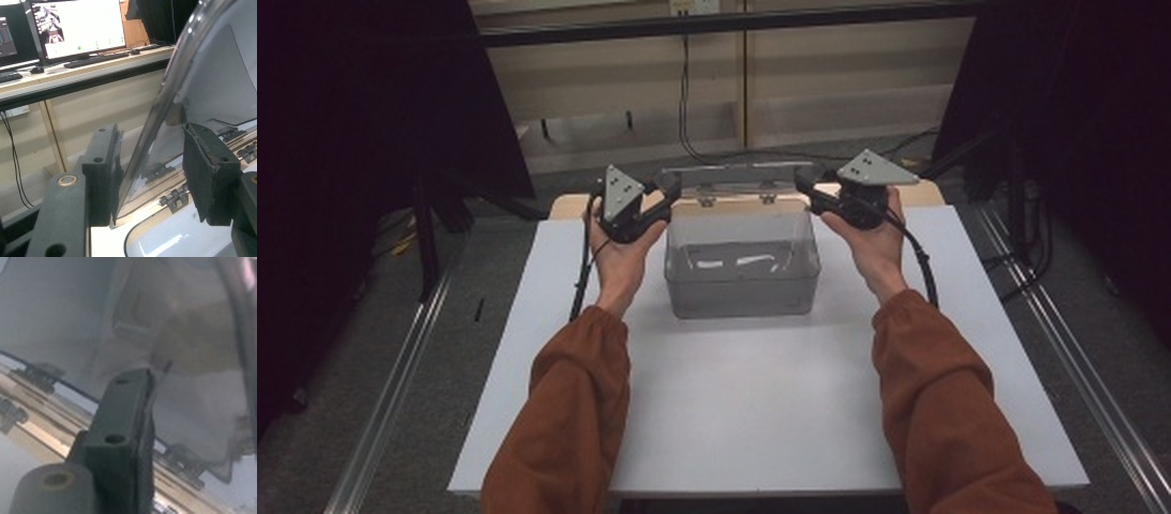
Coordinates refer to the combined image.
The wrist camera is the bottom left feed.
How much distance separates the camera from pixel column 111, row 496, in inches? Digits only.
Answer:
2.9
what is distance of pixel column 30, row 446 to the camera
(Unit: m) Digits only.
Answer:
0.245
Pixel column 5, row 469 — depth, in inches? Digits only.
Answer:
10.6
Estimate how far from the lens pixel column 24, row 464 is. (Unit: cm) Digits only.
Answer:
25.4
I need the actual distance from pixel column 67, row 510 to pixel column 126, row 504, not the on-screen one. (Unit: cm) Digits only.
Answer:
1.5
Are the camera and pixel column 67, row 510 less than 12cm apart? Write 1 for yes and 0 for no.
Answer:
1
